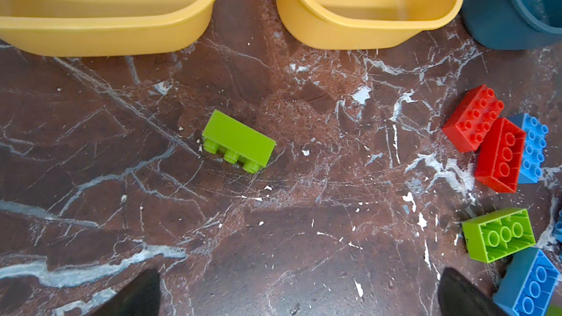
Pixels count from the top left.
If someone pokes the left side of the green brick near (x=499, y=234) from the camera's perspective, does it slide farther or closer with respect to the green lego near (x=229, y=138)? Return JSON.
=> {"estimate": "farther"}
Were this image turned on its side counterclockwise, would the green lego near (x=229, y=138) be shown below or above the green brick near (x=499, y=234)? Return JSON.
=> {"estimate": "below"}
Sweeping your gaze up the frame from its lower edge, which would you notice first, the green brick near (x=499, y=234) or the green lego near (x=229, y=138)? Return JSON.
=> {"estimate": "the green brick"}
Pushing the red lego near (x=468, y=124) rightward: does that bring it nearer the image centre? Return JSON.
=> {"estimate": "no"}
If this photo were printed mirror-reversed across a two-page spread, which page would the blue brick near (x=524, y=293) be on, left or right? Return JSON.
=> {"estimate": "left"}
